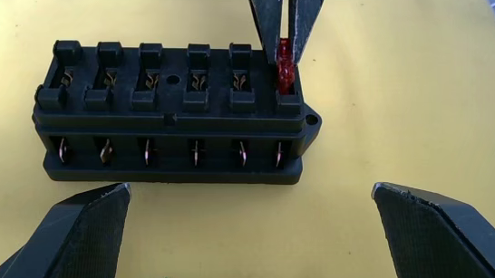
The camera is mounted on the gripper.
Is the fuse box at (x=171, y=113) too wide for fingers limited to a 10 centimetres opening? Write 1 for yes and 0 for no. 0
Which way must the fuse box at (x=171, y=113) move to reach the red fuse, left or right? Right.
If the fuse box at (x=171, y=113) were slid to the red fuse, which way would it move in the image, down or up? Up.
